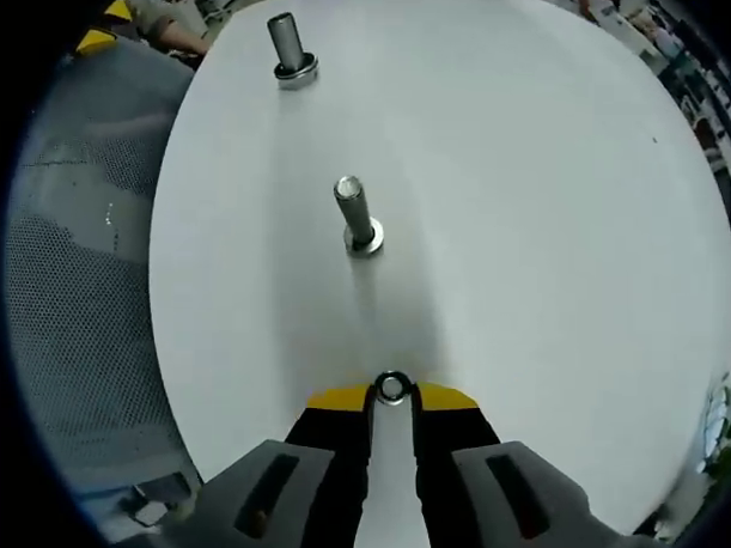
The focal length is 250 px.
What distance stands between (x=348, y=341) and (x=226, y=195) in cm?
12.7

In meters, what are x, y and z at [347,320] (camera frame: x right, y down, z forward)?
(-0.010, 0.024, 0.132)

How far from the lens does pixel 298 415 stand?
12.6 centimetres

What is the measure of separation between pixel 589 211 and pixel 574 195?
17 mm

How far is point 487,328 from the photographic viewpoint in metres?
0.12

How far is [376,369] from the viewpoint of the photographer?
0.13 metres

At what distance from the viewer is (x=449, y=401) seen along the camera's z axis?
8.8cm

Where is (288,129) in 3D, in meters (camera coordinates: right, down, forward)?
(-0.057, -0.103, 0.154)

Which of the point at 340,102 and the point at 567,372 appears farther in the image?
the point at 340,102

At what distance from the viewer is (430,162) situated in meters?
0.14

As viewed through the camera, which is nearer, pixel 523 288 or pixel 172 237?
pixel 523 288

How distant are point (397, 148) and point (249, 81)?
0.17 metres

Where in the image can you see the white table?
(544,202)

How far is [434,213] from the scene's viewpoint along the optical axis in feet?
0.45

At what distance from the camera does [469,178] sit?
0.453 feet

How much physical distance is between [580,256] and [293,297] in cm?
18.6

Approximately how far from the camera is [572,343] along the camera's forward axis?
0.385ft
